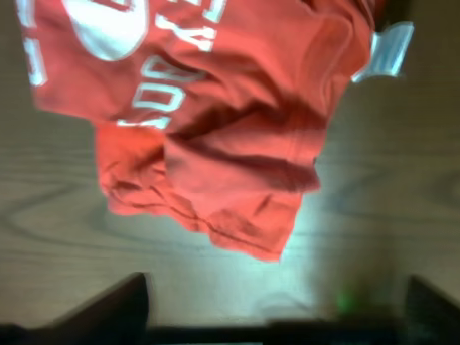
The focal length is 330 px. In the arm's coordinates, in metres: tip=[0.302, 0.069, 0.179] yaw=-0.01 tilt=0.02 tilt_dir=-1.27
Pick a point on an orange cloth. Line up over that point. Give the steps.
Orange cloth: pixel (205, 95)
Going straight down, the gripper lands at: (275, 143)
Error right in the picture ≈ -0.046 m
Error up in the picture ≈ 0.029 m
Picture right, in the arm's axes = (cos(yaw), sin(yaw)) = (cos(-0.01), sin(-0.01)) = (1.000, -0.010)
Picture up, in the arm's axes = (-sin(yaw), cos(yaw)) = (0.010, 1.000)
Move = error right × picture right + error up × picture up = -0.046 × (1.000, -0.010) + 0.029 × (0.010, 1.000) = (-0.046, 0.029) m
Target = tip + move = (0.302, 0.069) + (-0.046, 0.029) = (0.256, 0.098) m
Length of the move = √((-0.046)² + 0.029²) = 0.054 m
Lined up to begin with (within 0.02 m)? 0.054 ≥ 0.02, so no
